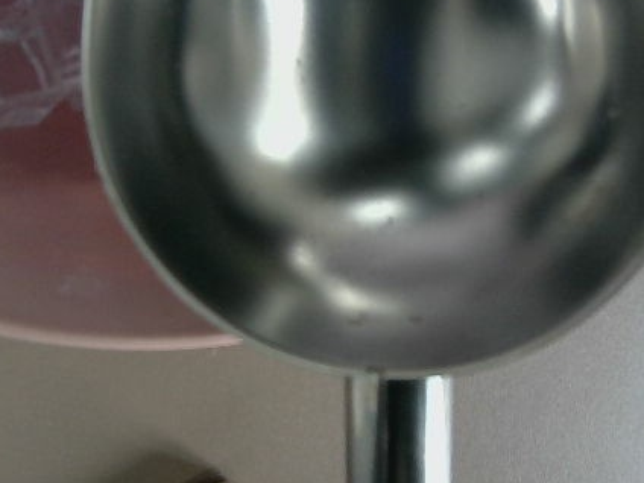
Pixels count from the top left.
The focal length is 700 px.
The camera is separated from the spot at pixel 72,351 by nine inches.
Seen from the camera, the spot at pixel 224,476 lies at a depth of ten inches.
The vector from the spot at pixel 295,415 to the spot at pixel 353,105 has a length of six inches.
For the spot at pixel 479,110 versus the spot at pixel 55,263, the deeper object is the spot at pixel 55,263.
